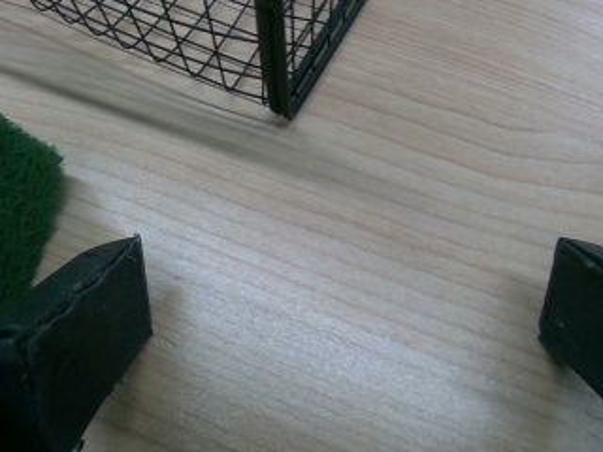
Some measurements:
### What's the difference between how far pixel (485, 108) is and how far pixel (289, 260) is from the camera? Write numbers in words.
Two centimetres

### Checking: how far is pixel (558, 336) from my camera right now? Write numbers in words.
Eight centimetres

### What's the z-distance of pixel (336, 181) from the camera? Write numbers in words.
Eleven centimetres

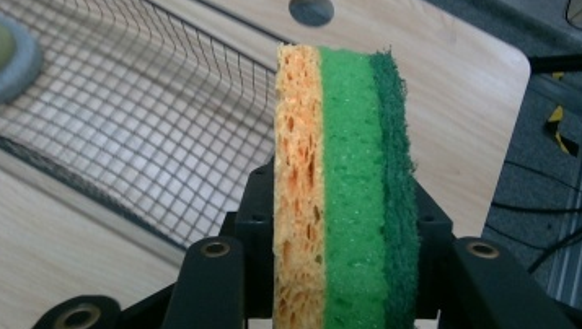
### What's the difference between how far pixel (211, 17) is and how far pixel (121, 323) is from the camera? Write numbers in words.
Thirty-one centimetres

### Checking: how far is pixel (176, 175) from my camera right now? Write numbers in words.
Thirty-one centimetres

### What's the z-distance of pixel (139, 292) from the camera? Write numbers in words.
Twenty-eight centimetres

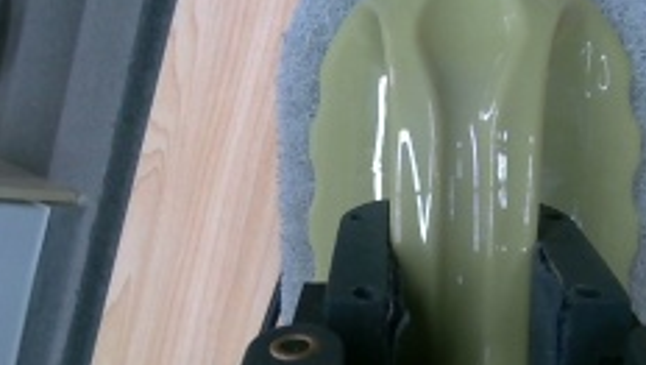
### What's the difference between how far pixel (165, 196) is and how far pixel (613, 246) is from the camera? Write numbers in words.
Twenty-eight centimetres

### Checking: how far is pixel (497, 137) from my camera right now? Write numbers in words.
Eight centimetres

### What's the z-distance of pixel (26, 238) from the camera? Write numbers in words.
One hundred thirty-six centimetres

